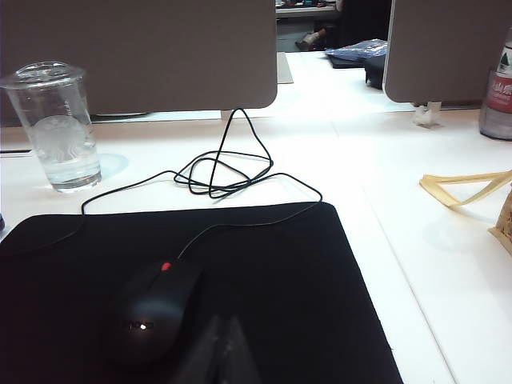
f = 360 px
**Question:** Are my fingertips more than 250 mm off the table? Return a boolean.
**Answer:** False.

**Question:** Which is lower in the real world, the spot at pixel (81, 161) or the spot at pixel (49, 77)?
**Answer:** The spot at pixel (81, 161).

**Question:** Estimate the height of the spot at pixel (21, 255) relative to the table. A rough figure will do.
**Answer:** 0 mm.

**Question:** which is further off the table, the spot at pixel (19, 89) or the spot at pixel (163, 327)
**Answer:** The spot at pixel (19, 89).

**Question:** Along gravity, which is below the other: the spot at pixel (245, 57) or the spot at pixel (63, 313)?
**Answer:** The spot at pixel (63, 313).

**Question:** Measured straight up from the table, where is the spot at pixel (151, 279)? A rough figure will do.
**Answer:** 24 mm.

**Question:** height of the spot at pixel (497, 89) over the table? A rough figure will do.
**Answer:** 77 mm.

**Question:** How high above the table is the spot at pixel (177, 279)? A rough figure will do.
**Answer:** 23 mm.

